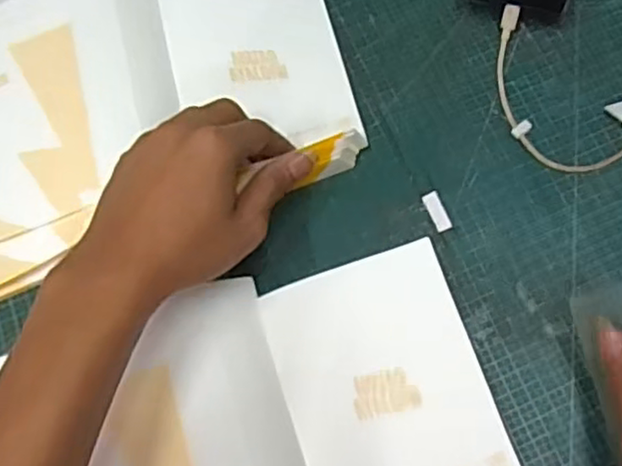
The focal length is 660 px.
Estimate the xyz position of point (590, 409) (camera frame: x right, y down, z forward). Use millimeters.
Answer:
(166, 105, 367)

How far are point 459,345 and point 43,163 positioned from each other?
287 millimetres

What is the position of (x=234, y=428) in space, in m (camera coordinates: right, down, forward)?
(-0.038, 0.108, 0.378)

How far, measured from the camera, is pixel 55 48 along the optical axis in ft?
1.57

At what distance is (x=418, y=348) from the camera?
1.275 feet

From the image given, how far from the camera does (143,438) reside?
1.262ft

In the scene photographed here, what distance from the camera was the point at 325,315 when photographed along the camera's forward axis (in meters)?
0.40

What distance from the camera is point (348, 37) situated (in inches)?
18.65

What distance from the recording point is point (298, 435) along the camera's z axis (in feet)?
1.25

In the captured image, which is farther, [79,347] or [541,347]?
[541,347]

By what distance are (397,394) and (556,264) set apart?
13.0cm

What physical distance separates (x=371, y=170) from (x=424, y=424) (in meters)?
0.17

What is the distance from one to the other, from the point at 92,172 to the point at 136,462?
0.18m

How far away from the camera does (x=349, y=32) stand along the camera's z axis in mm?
476

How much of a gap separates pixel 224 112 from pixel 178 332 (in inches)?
5.22

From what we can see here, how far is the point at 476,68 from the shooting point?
45.4 centimetres

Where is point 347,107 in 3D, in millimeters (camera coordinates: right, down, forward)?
(28, -86, 454)

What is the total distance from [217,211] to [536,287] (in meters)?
0.20

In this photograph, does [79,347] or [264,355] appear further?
[264,355]

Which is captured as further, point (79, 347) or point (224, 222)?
point (224, 222)

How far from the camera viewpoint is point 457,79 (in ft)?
1.49
